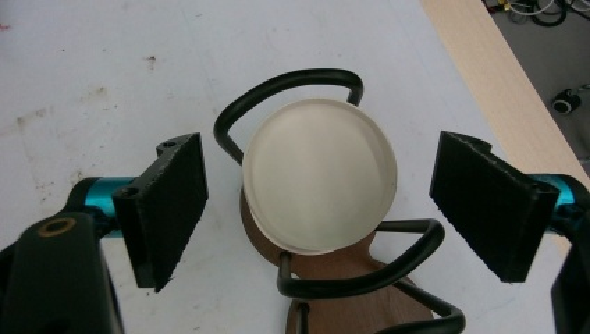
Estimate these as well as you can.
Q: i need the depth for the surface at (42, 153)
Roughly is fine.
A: 25 centimetres
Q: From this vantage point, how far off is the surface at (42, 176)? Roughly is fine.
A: 24 centimetres
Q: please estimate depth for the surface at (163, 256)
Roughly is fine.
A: 8 centimetres
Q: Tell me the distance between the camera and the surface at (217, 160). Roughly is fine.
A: 25 centimetres
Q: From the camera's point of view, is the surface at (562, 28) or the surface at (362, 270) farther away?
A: The surface at (562, 28)
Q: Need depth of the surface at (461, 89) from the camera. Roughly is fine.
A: 26 centimetres
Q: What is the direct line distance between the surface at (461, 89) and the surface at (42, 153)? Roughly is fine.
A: 35 centimetres
